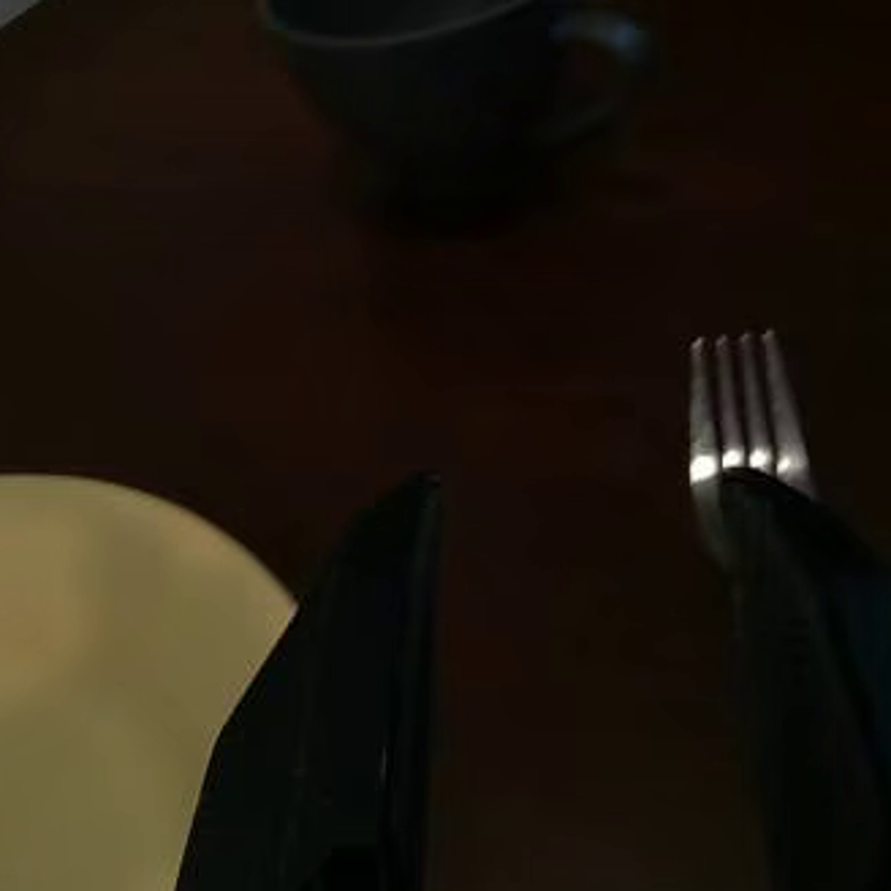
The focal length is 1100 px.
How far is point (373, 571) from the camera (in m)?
0.087
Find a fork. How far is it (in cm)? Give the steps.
Position in the image: (742, 397)
Opposite edges: (691, 455), (801, 437)
Span in the image = √((801 - 691)² + (455 - 437)²) = 111 px
Physical span ≈ 2.2 cm
Distance = focal length · physical span / span in the image = 1100 · 2.2 / 111 = 21.8 cm
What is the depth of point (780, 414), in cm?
22.5
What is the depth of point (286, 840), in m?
0.065
